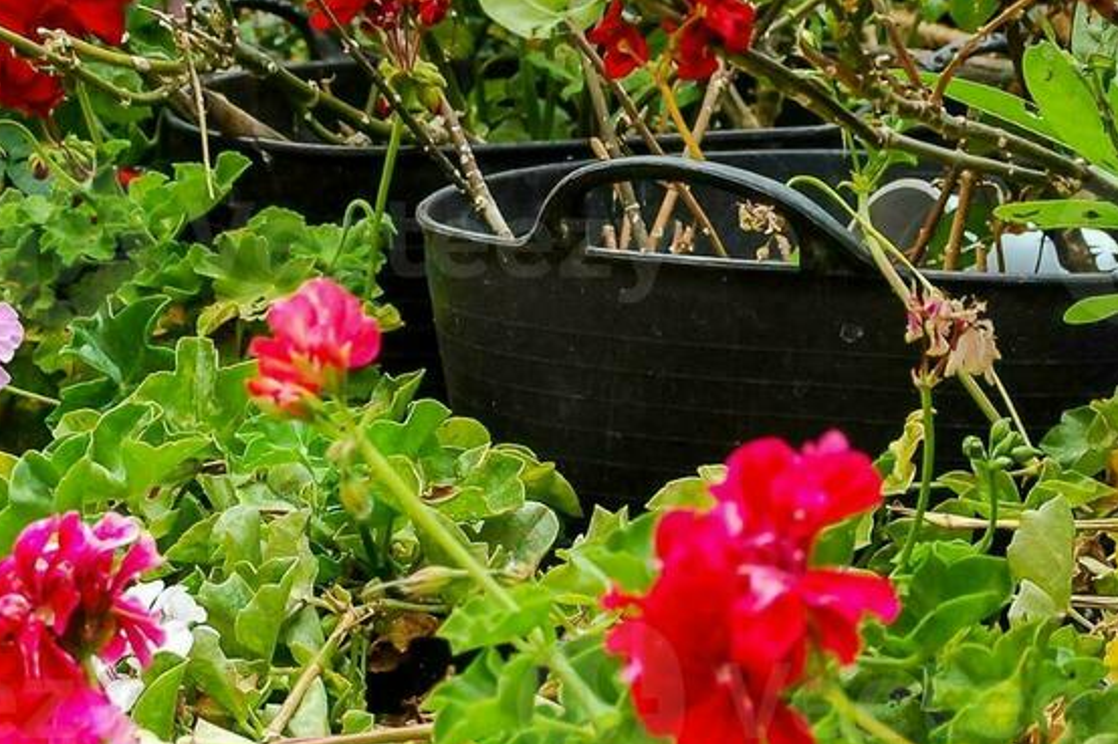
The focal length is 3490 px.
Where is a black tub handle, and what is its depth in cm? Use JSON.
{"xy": [709, 176], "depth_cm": 135.0}
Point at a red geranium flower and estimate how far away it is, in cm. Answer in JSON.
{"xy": [747, 609], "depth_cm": 85.8}
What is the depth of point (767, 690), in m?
0.872
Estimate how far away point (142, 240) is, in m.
1.781
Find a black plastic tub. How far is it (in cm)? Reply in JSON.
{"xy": [790, 327], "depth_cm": 143.2}
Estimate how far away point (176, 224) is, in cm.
172.3
